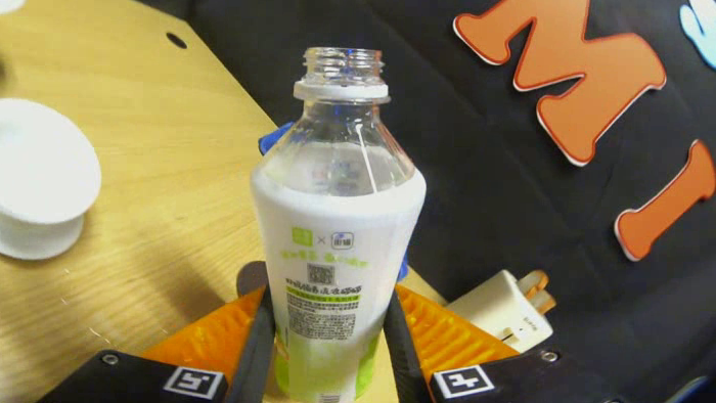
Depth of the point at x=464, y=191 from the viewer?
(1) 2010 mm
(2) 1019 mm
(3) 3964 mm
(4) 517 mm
(4) 517 mm
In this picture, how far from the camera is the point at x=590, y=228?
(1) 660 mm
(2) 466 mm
(2) 466 mm
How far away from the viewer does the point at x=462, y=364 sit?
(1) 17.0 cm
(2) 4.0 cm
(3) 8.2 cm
(3) 8.2 cm
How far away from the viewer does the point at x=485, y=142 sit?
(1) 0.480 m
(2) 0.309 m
(1) 0.480 m
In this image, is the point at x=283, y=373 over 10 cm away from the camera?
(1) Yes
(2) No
(1) Yes
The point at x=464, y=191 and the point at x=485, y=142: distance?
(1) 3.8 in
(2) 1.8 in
(1) 3.8 in
